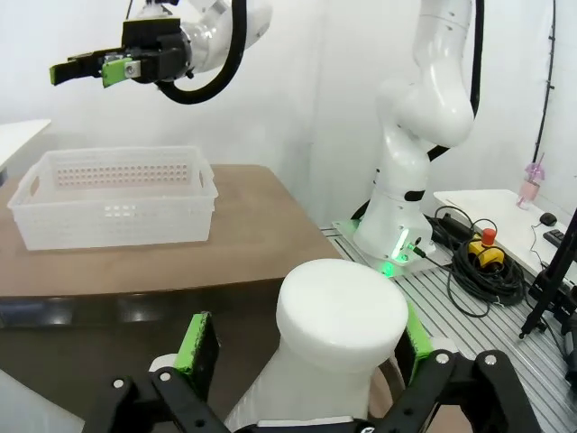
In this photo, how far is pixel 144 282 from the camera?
0.343 metres

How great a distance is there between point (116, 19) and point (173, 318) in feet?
3.881

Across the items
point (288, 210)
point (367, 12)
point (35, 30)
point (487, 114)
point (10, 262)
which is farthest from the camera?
point (487, 114)

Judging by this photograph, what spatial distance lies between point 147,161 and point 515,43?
2308 millimetres

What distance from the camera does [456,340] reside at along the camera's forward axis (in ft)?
1.772

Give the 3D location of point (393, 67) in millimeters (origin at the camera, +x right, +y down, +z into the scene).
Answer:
(564, -819, 1552)

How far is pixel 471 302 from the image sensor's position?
0.654 metres

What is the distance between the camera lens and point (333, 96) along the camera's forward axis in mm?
1546

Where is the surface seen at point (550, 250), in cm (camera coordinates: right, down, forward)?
(85.1, 9.6, 81.3)

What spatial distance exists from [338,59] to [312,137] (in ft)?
1.366

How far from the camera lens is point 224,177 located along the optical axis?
64.5 cm

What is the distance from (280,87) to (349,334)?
148.5 cm

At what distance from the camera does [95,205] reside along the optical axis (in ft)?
1.109

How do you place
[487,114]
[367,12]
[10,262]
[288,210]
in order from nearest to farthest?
[10,262]
[288,210]
[367,12]
[487,114]

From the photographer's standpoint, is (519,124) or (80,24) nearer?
(80,24)

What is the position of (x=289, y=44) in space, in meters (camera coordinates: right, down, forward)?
(0.009, -0.797, 1.336)

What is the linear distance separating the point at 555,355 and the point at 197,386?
78.0 cm

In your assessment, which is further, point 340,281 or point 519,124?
point 519,124

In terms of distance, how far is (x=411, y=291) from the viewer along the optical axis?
661mm

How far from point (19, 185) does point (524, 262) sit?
3.598ft

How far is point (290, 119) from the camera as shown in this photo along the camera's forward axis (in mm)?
1531

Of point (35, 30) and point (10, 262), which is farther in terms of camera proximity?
point (35, 30)

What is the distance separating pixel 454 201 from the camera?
104.3 cm
